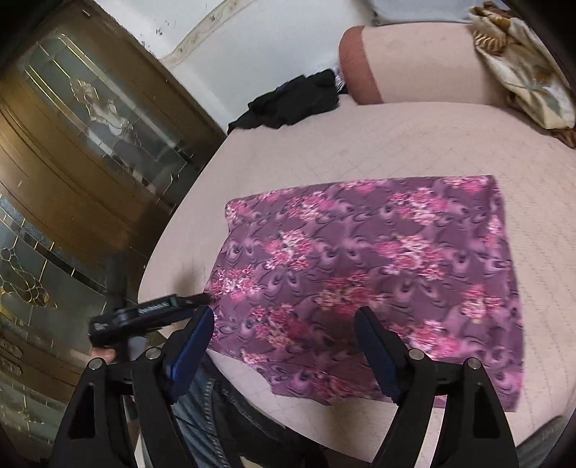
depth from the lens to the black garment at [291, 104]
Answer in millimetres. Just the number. 542
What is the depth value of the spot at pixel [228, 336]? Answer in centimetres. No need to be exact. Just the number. 30
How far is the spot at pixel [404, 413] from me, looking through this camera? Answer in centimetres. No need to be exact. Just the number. 5
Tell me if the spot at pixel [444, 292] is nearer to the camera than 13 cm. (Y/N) N
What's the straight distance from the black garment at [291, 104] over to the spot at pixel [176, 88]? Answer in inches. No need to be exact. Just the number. 33
